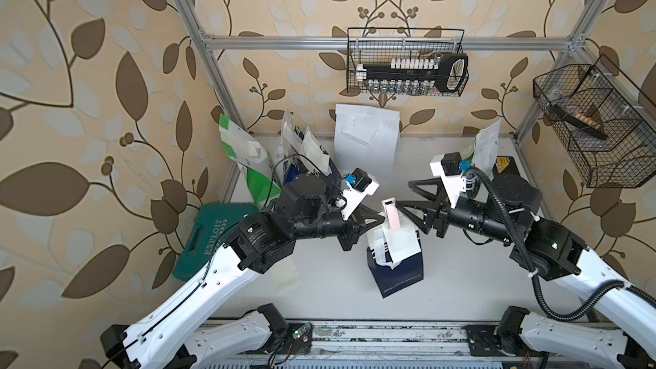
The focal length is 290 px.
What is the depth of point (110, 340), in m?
0.396
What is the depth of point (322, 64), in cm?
101.3
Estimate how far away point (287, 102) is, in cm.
113.9
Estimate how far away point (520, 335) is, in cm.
62.5
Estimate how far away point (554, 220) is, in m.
1.025
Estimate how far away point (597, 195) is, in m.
0.878
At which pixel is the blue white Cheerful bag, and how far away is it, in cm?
(292, 141), 91.7 cm
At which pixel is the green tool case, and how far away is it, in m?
(214, 221), 0.924 m
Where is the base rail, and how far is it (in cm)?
(339, 349), 74.0 cm
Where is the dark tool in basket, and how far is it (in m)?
(575, 114), 0.762 m
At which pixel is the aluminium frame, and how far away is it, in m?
(579, 45), 0.898 m
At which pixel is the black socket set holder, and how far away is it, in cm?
(445, 72), 84.8 cm
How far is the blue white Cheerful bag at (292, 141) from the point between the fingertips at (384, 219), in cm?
45.4
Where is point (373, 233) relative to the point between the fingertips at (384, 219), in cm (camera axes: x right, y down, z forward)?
-2.3, 3.2, 0.9
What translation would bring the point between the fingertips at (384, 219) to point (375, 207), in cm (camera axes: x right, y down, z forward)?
-2.0, -2.9, -2.0
